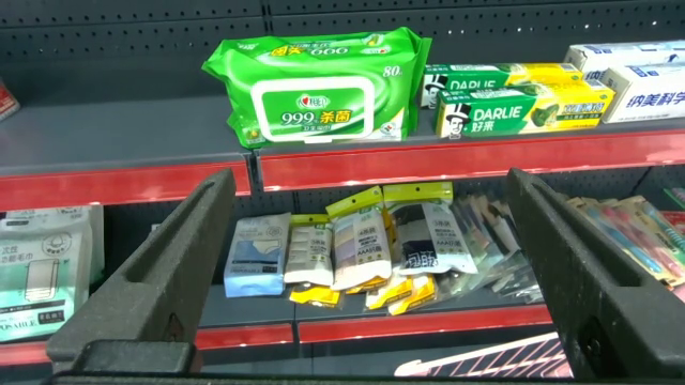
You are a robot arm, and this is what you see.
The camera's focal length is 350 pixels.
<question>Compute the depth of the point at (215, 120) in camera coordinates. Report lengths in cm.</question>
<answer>Around 43.8 centimetres.</answer>
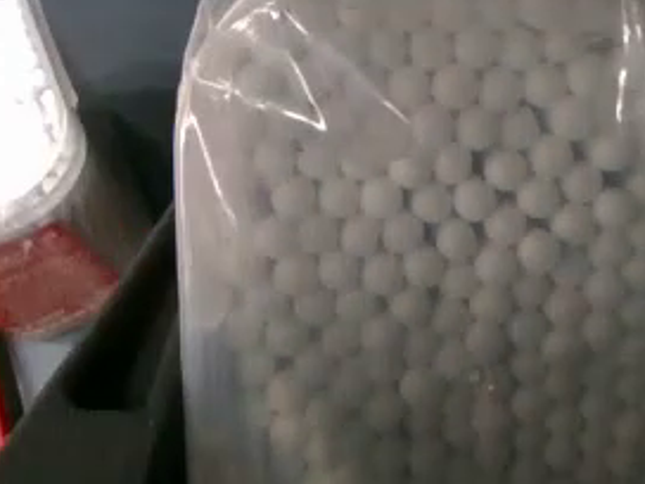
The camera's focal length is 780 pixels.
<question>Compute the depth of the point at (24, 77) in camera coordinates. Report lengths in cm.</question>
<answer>Around 19.7 centimetres.</answer>
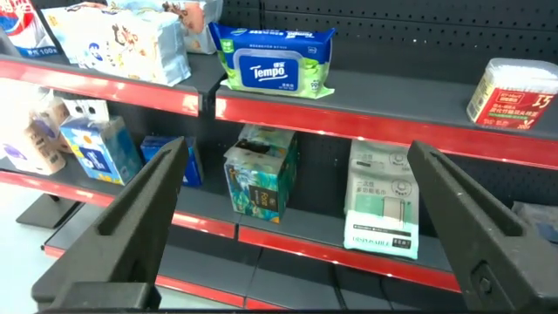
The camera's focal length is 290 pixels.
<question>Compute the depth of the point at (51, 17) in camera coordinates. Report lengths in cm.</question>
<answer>Around 47.3 centimetres.</answer>
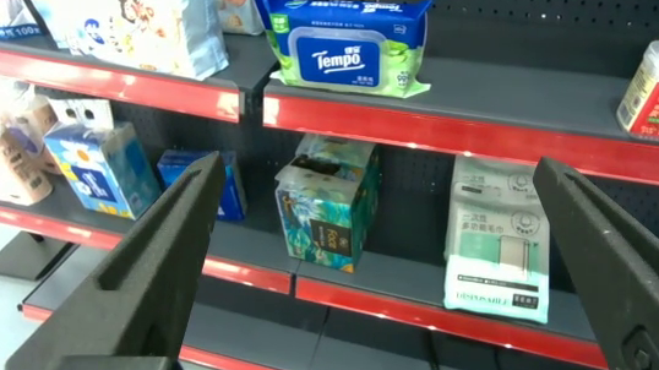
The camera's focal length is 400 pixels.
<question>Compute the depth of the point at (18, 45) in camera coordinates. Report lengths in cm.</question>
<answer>Around 56.5 centimetres.</answer>
